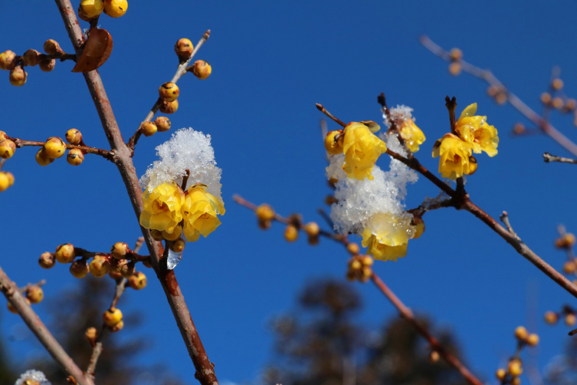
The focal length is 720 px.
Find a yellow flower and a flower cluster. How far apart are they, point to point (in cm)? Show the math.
Yellow flower: pixel (361, 149), depth ≈ 24.1 cm
Flower cluster: pixel (465, 144), depth ≈ 24.9 cm
Difference across the image ≈ 3.7 cm
Depth difference = 24.9 − 24.1 = 0.8 cm
Distance = √(difference across the image² + depth difference²) = √(3.7² + 0.8²) = 3.8 cm
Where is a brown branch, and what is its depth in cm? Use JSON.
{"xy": [173, 80], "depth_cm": 26.8}
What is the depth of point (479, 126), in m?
0.256
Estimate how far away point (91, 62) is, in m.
0.243
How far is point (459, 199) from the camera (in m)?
0.246
